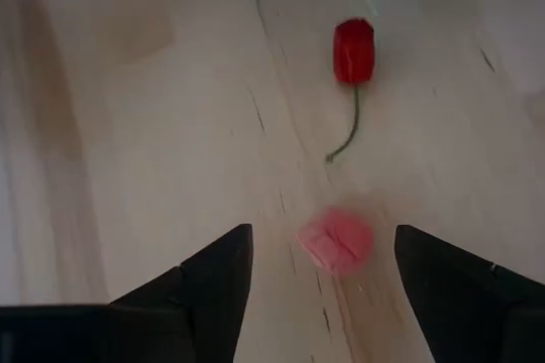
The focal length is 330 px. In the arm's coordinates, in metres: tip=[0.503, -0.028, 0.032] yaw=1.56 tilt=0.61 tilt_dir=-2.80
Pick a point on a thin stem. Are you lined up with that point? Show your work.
Thin stem: at (355, 116)
Going straight down, the gripper lands at: (330, 243)
Offset right in the picture ≈ 0.010 m
Offset up in the picture ≈ 0.055 m
Picture right, in the arm's axes = (cos(yaw), sin(yaw)) = (cos(1.56), sin(1.56)) = (0.011, 1.000)
Picture up, in the arm's axes = (-sin(yaw), cos(yaw)) = (-1.000, 0.011)
Move = offset right * picture right + offset up * picture up = 0.010 * (0.011, 1.000) + 0.055 * (-1.000, 0.011) = (-0.055, 0.011) m
Target = tip + move = (0.503, -0.028) + (-0.055, 0.011) = (0.448, -0.017) m
Length of the move = sqrt((-0.055)^2 + 0.011^2) = 0.056 m
Lined up (within 0.02 m)? 0.056 >= 0.02, so no
